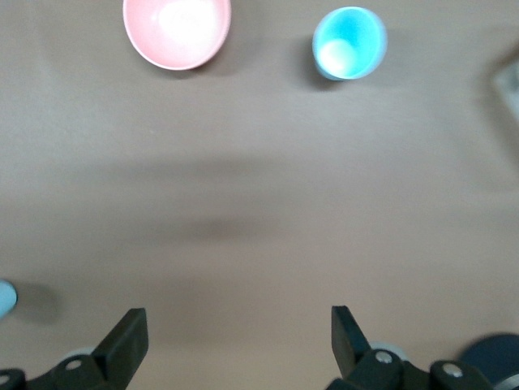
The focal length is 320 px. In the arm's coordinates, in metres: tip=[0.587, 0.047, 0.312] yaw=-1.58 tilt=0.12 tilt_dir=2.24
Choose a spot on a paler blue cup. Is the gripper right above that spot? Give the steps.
Paler blue cup: at (350, 36)
Spot straight below the gripper: (271, 195)
Gap right in the picture ≈ 0.109 m
Gap up in the picture ≈ 0.219 m
Picture right, in the arm's axes = (cos(yaw), sin(yaw)) = (cos(-1.58), sin(-1.58)) = (-0.009, -1.000)
Picture up, in the arm's axes = (-sin(yaw), cos(yaw)) = (1.000, -0.009)
Move = gap right * picture right + gap up * picture up = 0.109 * (-0.009, -1.000) + 0.219 * (1.000, -0.009) = (0.218, -0.111) m
Target = tip + move = (0.587, 0.047) + (0.218, -0.111) = (0.805, -0.064) m
Distance to move = sqrt(0.218^2 + (-0.111)^2) = 0.245 m
Lined up (within 0.02 m)? 0.245 >= 0.02, so no
